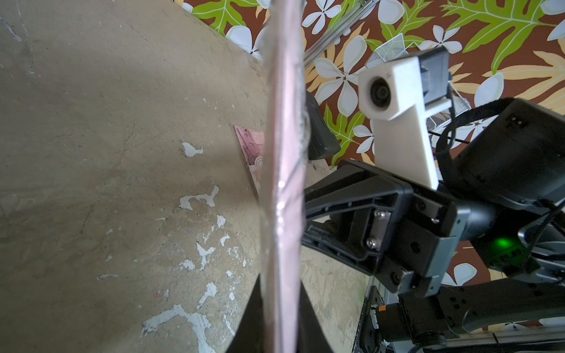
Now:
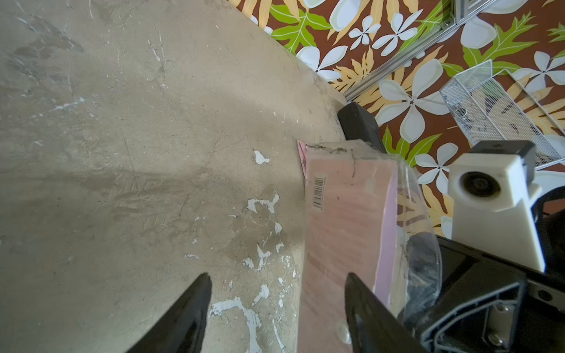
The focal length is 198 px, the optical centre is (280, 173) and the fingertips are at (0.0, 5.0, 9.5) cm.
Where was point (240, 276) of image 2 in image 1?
[178, 281]
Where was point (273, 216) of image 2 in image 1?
[213, 210]
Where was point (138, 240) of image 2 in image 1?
[15, 276]
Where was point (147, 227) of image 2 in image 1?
[28, 257]
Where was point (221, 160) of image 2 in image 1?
[137, 159]
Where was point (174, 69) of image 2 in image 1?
[49, 52]
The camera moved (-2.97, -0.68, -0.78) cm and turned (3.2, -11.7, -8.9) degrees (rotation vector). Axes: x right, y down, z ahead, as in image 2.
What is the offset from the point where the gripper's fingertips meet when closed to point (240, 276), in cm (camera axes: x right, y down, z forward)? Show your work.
Match in image 1: (178, 281)
Lens distortion: small
Corrected for the turn = (178, 281) rotated by (-3.2, 11.7, 8.9) degrees = (208, 272)
Shift in x = 208 - 240 = -32 px
Pixels from centre = 208 - 280 = -72 px
Depth = (focal length · move right - pixels from centre · move ahead) / shift = (198 · (-2.97) - (-72) · (-0.78)) / (-32) = (-588.06 - 56.16) / (-32) = -644.22 / (-32) = 20.1 cm
Right of the camera ≈ -4.1 cm
Down from the camera ≈ 9.7 cm
Offset = (right, down, depth) - fingertips = (-4.1, 9.7, 20.1) - (0.0, 5.0, 9.5) = (-4.1, 4.7, 10.6) cm
Between the fingers? no
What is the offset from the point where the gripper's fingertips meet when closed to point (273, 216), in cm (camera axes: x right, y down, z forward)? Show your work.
Match in image 1: (213, 210)
Lens distortion: small
Corrected for the turn = (213, 210) rotated by (-3.2, 11.7, 8.9) degrees = (250, 212)
Shift in x = 250 - 273 = -23 px
Pixels from centre = 250 - 280 = -30 px
Depth = (focal length · move right - pixels from centre · move ahead) / shift = (198 · (-2.97) - (-30) · (-0.78)) / (-23) = (-588.06 - 23.4) / (-23) = -611.46 / (-23) = 26.6 cm
Right of the camera ≈ -1.0 cm
Down from the camera ≈ 5.4 cm
Offset = (right, down, depth) - fingertips = (-1.0, 5.4, 26.6) - (0.0, 5.0, 9.5) = (-1.0, 0.4, 17.1) cm
Between the fingers? no
